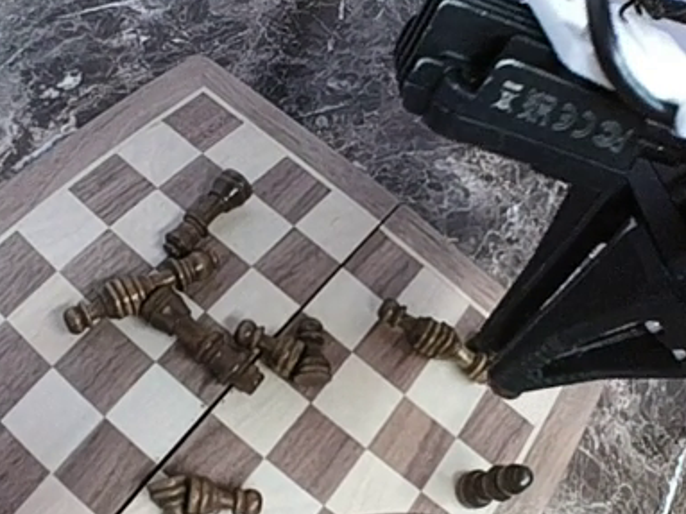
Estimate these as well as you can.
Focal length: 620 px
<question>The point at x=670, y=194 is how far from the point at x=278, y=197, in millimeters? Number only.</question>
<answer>189</answer>
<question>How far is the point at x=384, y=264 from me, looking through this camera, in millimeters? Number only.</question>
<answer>291</answer>
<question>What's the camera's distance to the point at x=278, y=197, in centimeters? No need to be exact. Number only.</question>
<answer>29</answer>
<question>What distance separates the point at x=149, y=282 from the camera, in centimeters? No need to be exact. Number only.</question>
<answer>24</answer>
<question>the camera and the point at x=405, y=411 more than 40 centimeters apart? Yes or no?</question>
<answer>no</answer>
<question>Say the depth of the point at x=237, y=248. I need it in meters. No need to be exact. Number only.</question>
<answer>0.27</answer>
